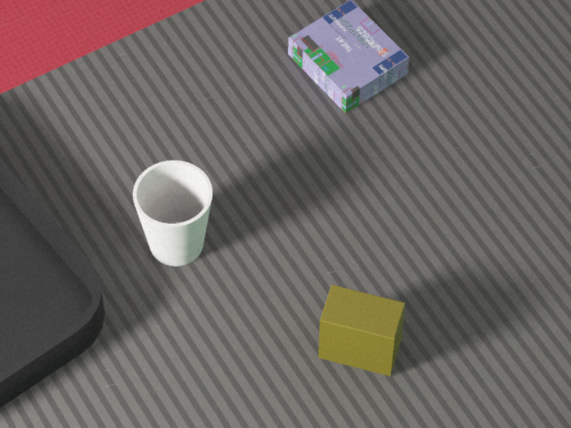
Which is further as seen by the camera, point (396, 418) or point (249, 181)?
point (249, 181)

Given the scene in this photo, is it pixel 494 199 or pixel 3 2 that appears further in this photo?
pixel 3 2

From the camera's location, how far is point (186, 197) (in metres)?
1.768

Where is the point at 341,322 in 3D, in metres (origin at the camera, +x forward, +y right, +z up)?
(1.669, 0.047, -0.091)

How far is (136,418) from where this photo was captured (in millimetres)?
1693

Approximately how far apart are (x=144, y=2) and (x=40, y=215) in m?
1.407

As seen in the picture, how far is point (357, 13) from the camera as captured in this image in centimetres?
189.6

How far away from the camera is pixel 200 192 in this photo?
68.83 inches

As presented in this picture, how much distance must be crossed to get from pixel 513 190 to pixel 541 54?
0.160 meters

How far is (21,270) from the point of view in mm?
1769

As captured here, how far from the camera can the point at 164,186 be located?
175.8 cm

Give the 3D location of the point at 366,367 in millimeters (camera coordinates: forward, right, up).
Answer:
(1715, 70, -133)

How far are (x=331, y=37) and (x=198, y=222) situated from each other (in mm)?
269

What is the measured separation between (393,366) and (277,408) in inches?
4.21

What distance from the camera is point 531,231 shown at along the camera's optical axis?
179.7 centimetres

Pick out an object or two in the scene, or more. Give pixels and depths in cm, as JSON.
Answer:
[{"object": "box", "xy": [360, 330], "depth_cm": 166.5}]

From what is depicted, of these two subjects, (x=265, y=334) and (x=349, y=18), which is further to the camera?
(x=349, y=18)

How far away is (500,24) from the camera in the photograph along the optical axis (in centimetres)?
192.5
